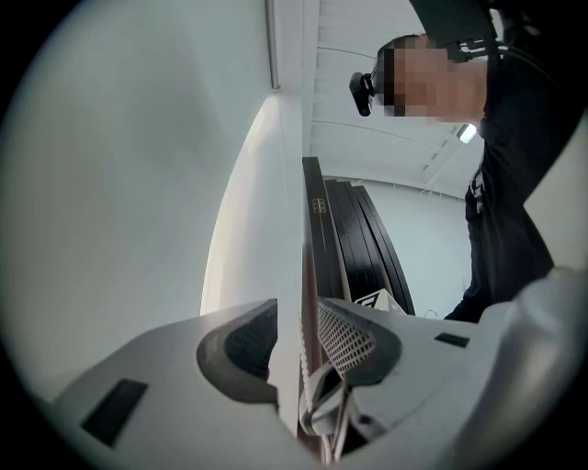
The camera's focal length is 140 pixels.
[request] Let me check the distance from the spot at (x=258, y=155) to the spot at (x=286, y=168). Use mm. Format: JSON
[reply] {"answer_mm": 110}
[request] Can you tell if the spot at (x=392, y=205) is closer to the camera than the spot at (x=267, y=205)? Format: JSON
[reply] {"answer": false}
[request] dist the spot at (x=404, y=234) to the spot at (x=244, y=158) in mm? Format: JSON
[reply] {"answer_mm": 1842}
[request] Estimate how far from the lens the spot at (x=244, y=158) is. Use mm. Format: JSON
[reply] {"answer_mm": 389}
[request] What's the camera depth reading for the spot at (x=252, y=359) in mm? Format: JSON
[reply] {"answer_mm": 71}
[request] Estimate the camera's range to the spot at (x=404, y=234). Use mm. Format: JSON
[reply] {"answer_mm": 1440}
